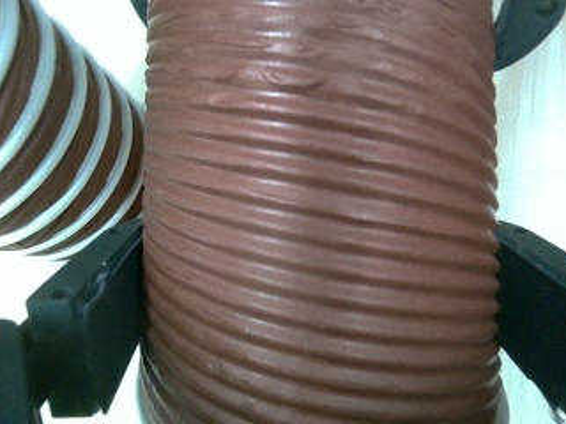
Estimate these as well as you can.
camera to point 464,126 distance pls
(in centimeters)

about 6.7 cm

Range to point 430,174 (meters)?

about 0.063 m

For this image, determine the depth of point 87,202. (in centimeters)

about 13.6 cm

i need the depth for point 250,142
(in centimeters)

about 6.0 cm

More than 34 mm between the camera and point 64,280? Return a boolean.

true

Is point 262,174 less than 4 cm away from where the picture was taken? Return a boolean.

false

